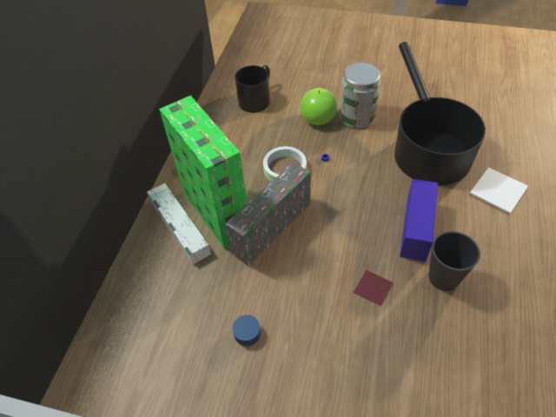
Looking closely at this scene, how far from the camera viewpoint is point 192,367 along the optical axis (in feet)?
2.71

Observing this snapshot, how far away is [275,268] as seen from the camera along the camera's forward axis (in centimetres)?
93.6

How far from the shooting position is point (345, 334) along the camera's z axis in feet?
2.79

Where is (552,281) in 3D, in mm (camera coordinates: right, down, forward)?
(492, 130, 898)

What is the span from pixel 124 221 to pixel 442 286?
80.7cm

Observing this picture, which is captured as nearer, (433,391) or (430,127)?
(433,391)

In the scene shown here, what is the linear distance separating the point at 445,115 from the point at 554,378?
0.57m

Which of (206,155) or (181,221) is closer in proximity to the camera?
(206,155)

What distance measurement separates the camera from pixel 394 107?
1.20m

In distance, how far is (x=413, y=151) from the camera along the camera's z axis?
3.292 ft

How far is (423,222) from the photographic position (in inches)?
35.70

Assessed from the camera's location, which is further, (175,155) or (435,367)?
(175,155)

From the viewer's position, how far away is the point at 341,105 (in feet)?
3.72

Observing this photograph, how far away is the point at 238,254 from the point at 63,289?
1.383ft

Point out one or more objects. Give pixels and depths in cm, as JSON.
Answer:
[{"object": "tile", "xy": [373, 287], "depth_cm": 90.1}, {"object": "box", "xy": [179, 223], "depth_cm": 96.7}, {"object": "pot", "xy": [436, 134], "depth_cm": 113.1}, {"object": "jar", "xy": [360, 95], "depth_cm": 107.5}]

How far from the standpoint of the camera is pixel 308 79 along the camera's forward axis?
127.4 cm

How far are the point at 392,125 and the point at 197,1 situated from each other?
754 millimetres

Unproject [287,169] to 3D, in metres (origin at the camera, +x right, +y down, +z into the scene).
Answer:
(0.019, -0.074, 0.953)
